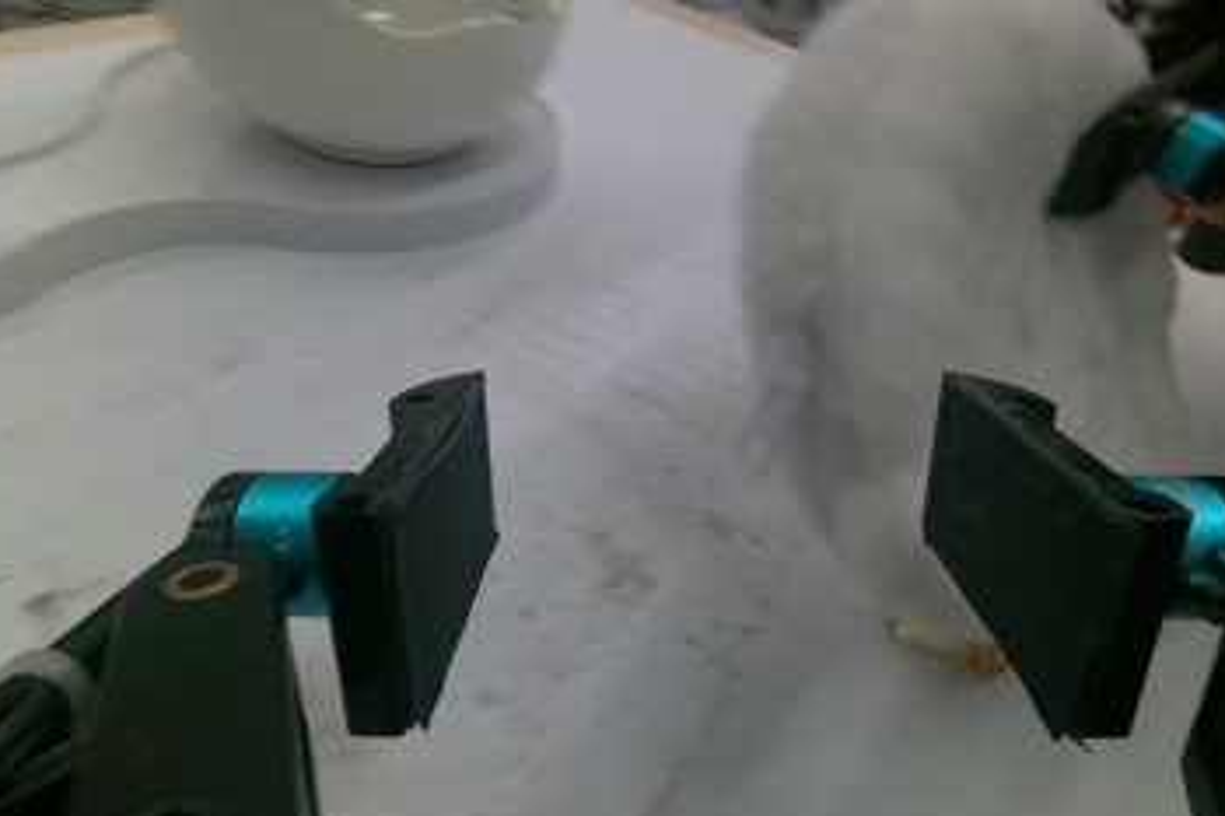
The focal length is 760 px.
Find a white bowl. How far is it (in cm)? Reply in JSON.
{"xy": [383, 78], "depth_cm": 22.7}
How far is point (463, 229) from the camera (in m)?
0.27
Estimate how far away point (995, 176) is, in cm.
15.8
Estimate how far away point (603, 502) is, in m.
0.20
